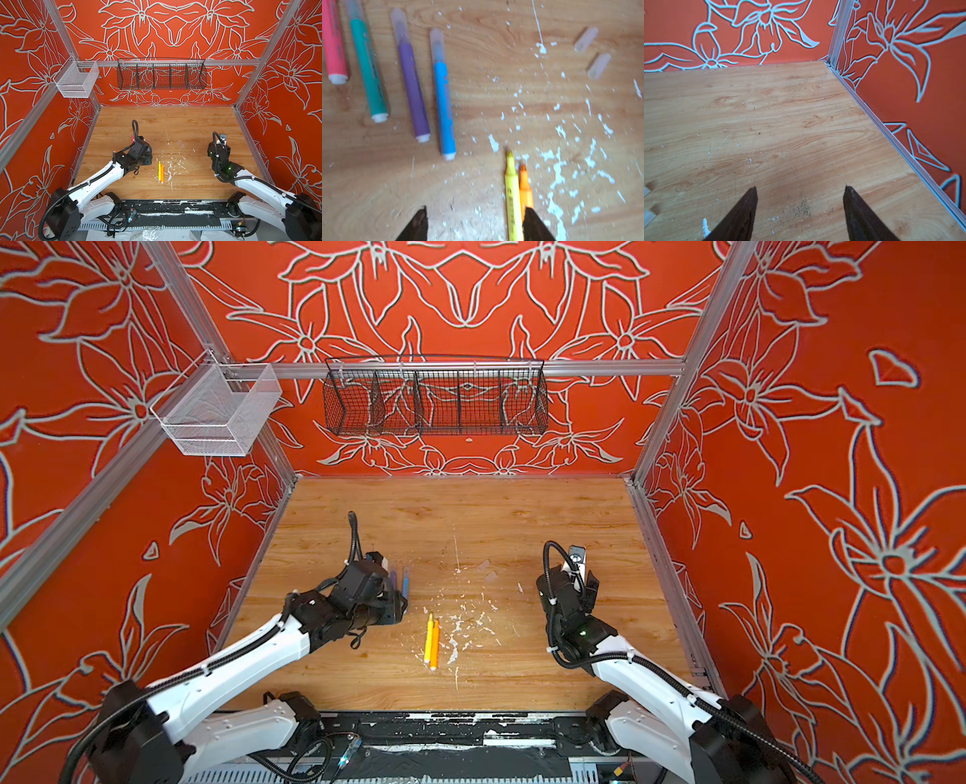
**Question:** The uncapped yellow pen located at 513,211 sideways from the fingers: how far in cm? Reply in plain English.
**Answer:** The arm's lateral step to align the jaws with the uncapped yellow pen located at 513,211 is 4.8 cm right.

